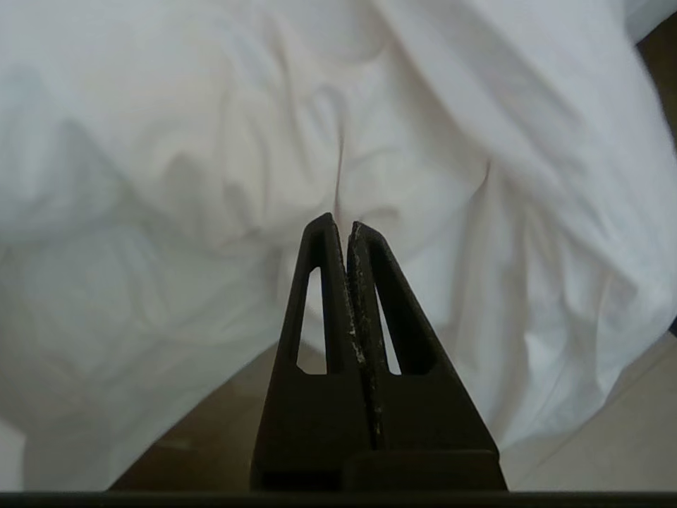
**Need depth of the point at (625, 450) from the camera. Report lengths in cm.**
Approximately 82.0 cm.

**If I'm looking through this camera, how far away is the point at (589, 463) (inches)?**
It's 32.2 in away.

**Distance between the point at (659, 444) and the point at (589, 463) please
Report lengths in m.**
They're about 0.126 m apart.

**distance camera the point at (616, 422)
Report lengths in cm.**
About 82.7 cm from the camera.

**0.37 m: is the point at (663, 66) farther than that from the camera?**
yes

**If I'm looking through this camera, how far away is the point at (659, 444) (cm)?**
Approximately 82.1 cm.

